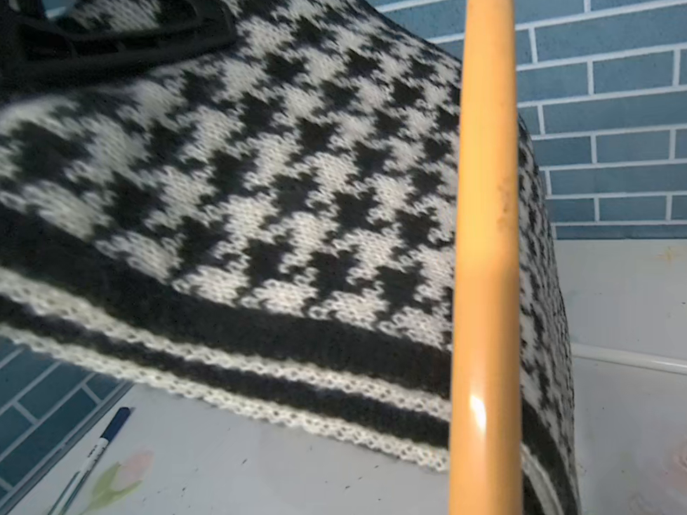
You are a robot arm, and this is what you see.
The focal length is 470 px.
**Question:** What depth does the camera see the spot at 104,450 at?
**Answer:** Roughly 63.1 centimetres.

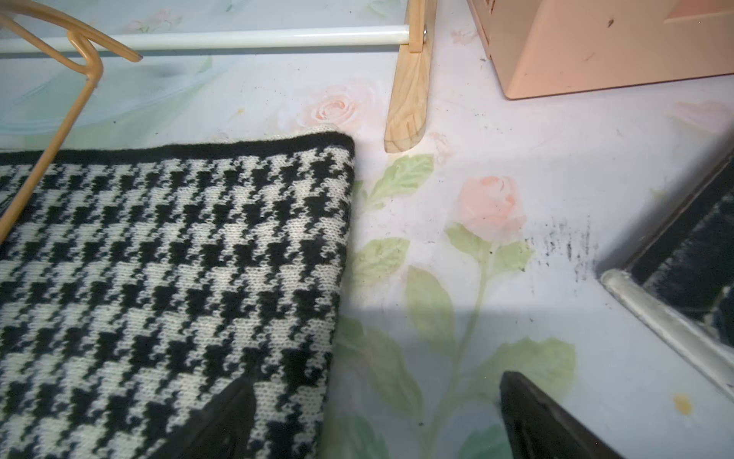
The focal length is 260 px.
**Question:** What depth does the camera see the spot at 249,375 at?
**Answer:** Roughly 12.6 centimetres.

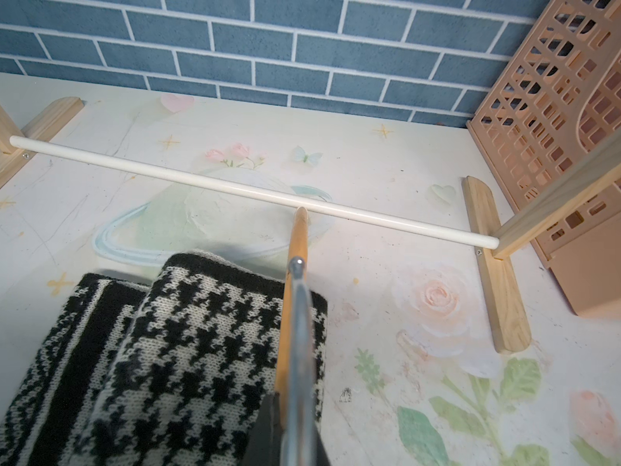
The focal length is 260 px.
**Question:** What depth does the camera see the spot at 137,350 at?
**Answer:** Roughly 15.9 centimetres.

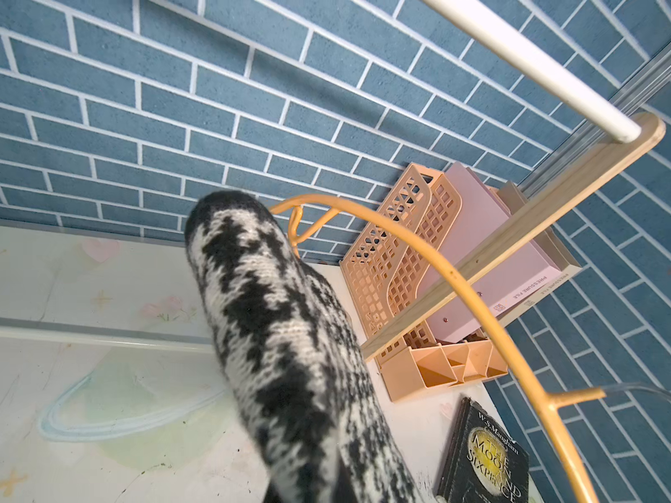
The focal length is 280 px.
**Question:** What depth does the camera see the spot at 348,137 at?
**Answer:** Roughly 47.9 centimetres.

